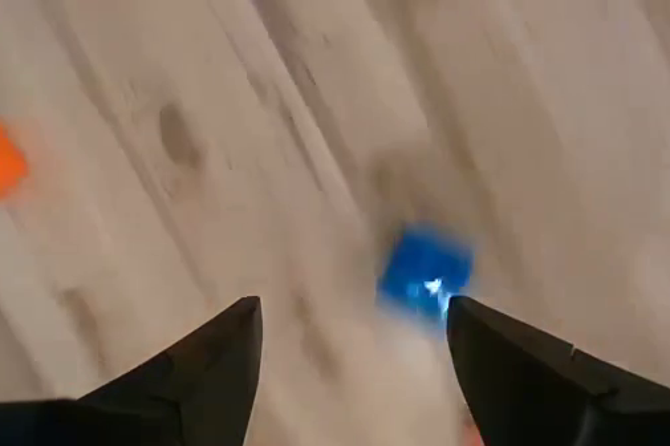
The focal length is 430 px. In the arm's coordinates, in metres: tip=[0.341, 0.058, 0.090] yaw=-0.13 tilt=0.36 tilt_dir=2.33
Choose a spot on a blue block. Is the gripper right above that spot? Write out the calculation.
Blue block: pixel (423, 271)
Spot straight below the gripper: (395, 259)
Gap right in the picture ≈ 0.012 m
Gap up in the picture ≈ -0.004 m
Picture right, in the arm's axes = (cos(yaw), sin(yaw)) = (cos(-0.13), sin(-0.13)) = (0.992, -0.130)
Picture up, in the arm's axes = (-sin(yaw), cos(yaw)) = (0.130, 0.992)
Move = gap right × picture right + gap up × picture up = 0.012 × (0.992, -0.130) + (-0.004) × (0.130, 0.992) = (0.011, -0.006) m
Target = tip + move = (0.341, 0.058) + (0.011, -0.006) = (0.352, 0.052) m
Distance to move = √(0.011² + (-0.006)²) = 0.013 m
Lined up (within 0.02 m)? 0.013 < 0.02, so yes
